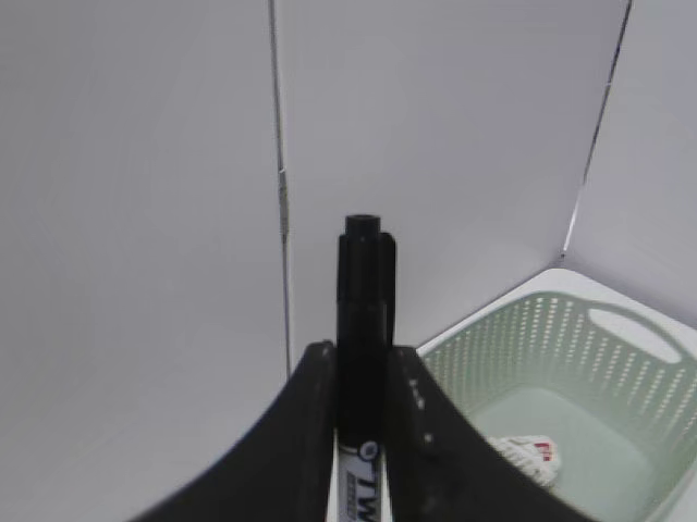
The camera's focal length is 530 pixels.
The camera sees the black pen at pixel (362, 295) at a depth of 0.109 m.
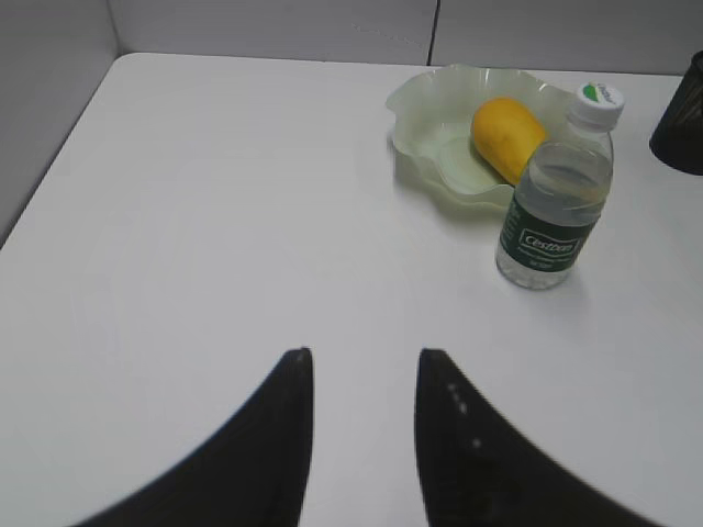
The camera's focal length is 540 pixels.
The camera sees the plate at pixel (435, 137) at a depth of 0.585 m.
